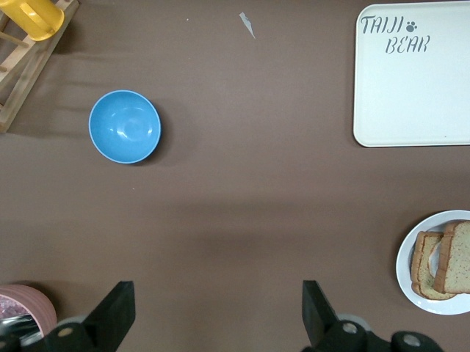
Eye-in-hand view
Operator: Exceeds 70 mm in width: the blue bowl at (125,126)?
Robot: Yep.
